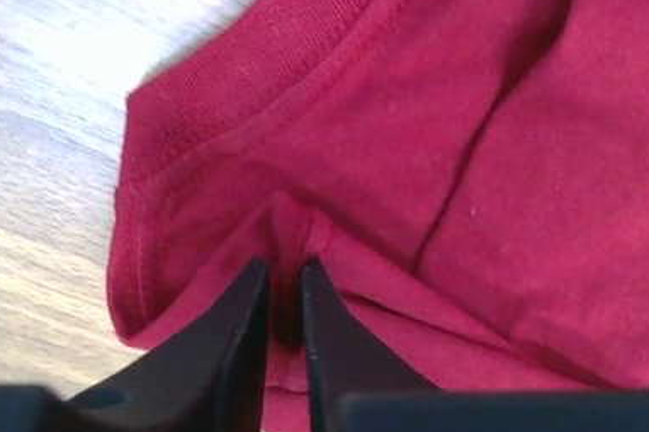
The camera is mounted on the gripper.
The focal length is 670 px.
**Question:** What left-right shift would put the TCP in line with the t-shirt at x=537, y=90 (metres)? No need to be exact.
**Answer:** Estimate: 0.06 m to the right.

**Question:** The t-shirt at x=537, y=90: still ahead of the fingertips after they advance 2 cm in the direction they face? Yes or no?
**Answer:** yes

